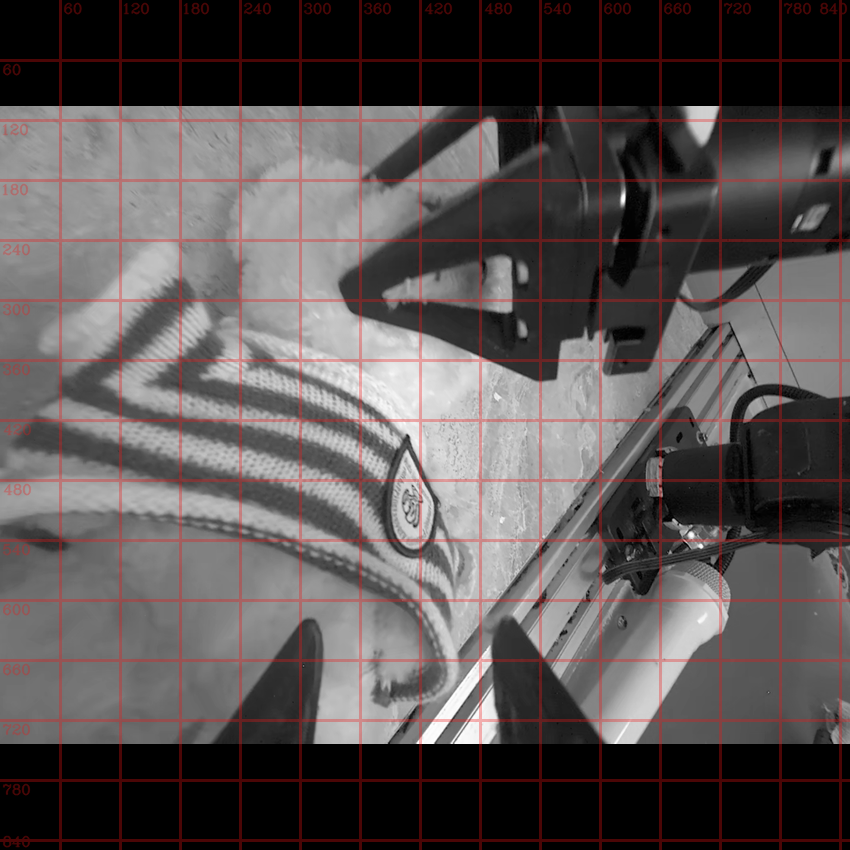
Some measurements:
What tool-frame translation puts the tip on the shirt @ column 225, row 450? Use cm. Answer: left: 4.9 cm, up: 2.8 cm, forward: 3.4 cm
